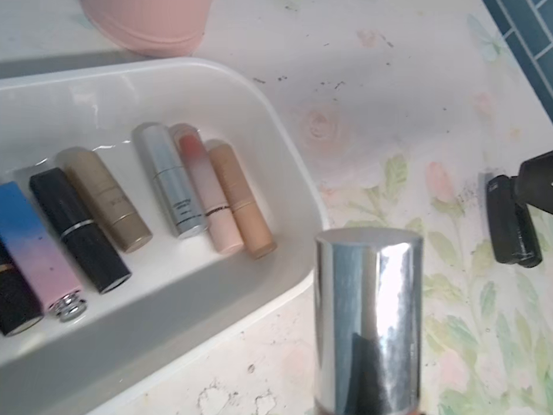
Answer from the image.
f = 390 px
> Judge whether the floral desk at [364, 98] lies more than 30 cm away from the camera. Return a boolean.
True
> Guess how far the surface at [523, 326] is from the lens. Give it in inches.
15.6
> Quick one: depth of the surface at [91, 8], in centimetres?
33.1
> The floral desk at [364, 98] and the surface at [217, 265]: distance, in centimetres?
23.6
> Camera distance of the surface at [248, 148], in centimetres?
33.8
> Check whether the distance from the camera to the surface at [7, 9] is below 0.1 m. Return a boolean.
False
